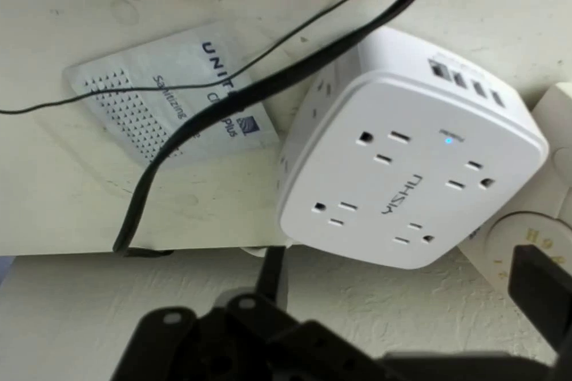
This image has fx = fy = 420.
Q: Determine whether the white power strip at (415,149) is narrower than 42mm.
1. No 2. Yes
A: 1
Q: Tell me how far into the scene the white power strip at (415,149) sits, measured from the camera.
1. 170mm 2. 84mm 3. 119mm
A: 1
